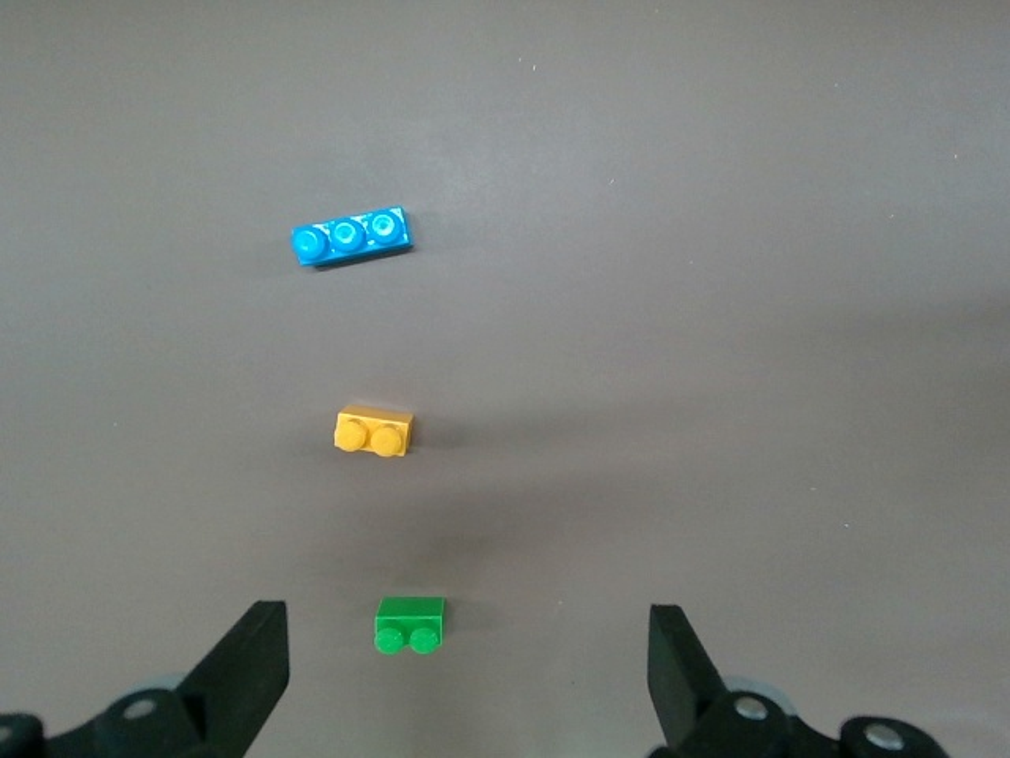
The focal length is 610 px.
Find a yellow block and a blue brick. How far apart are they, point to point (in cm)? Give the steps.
Yellow block: at (373, 430), depth ≈ 54.1 cm
Blue brick: at (376, 232), depth ≈ 50.4 cm
Difference across the image ≈ 16.6 cm
Depth difference = 54.1 − 50.4 = 3.7 cm
Total distance = √(difference across the image² + depth difference²) = √(16.6² + 3.7²) = 17.0 cm
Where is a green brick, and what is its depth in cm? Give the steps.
Pixel: (412, 622)
Opposite edges: (374, 626), (442, 626)
Apparent span = 442 − 374 = 68 px
Actual span ≈ 6.4 cm
Depth = focal length × actual span / apparent span = 610 × 6.4 / 68 = 57.4 cm
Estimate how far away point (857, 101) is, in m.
0.552
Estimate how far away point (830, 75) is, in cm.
54.7
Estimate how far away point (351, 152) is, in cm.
53.6
